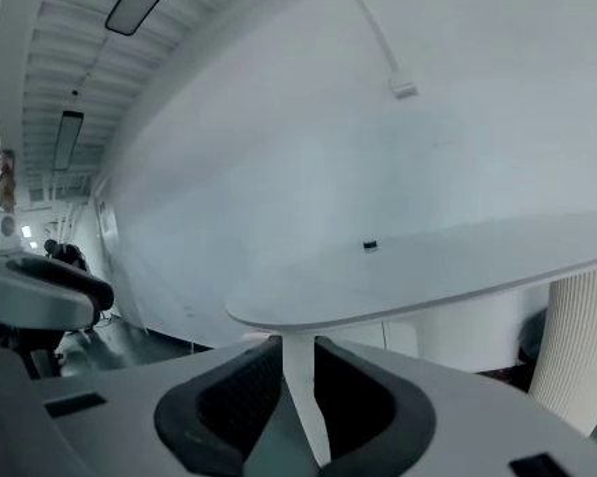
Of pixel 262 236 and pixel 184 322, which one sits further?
pixel 184 322

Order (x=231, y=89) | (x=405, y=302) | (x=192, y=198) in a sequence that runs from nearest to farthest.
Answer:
(x=405, y=302)
(x=231, y=89)
(x=192, y=198)

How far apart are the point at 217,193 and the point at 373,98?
941 millimetres

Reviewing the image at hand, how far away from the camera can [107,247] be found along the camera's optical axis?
7.678 ft

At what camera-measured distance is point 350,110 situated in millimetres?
753

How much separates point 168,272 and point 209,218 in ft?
2.482

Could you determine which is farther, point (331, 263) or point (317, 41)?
point (317, 41)

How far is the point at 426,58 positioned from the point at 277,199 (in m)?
0.887

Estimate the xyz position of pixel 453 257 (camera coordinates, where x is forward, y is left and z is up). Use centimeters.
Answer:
(38.8, -33.4, -4.1)

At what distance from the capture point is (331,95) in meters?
0.774

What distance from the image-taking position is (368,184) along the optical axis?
2.551 ft

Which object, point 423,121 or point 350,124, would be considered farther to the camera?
point 350,124

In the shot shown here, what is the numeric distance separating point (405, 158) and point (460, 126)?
24.4 cm

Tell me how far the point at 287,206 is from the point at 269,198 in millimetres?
107

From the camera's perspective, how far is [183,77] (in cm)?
116.6

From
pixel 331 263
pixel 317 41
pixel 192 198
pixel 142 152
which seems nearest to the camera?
pixel 331 263

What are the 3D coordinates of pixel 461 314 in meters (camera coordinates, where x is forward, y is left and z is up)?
(0.684, -0.654, -0.308)

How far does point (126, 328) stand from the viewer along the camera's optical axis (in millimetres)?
2335

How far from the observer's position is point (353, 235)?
32.97 inches

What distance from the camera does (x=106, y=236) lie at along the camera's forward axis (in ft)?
7.579

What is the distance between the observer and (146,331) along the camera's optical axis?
2.104 meters

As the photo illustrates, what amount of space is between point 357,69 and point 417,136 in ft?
1.263

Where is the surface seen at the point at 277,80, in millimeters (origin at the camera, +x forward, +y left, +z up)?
(864, 99, 778)
